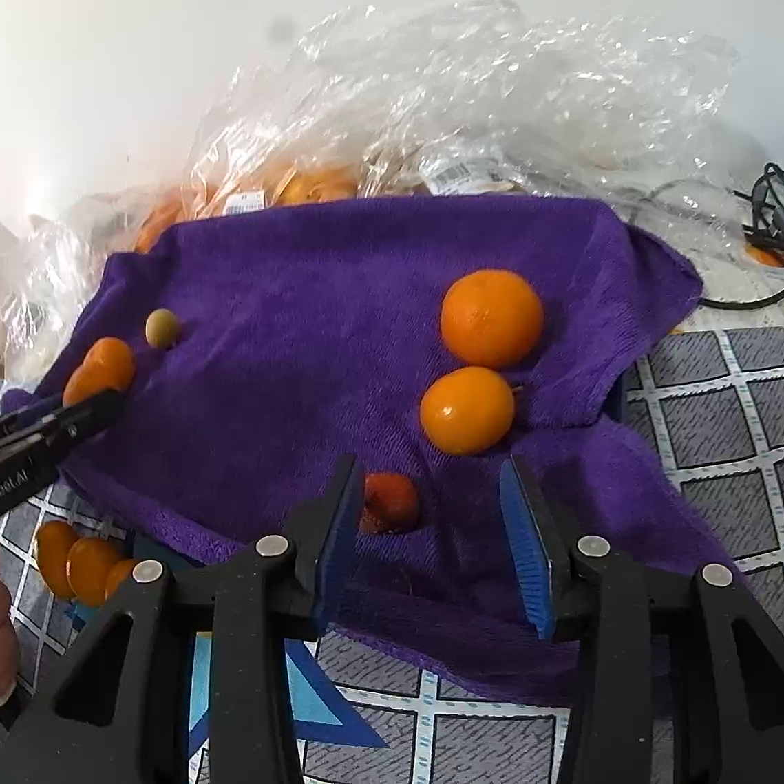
1. Set the gripper width for the yellow fruit @ (467, 409): how wide is it? Measure in centimetres.
In reality, the yellow fruit @ (467, 409) is 3.3 centimetres wide.
2. How much distance separates the camera from the yellow fruit @ (467, 409)? Measure in centimetres.
Relative to the camera, the yellow fruit @ (467, 409) sits at a depth of 13.9 centimetres.
3. Camera-to-purple towel @ (311, 350) range? Measure in centimetres.
The purple towel @ (311, 350) lies at roughly 20.6 centimetres from the camera.
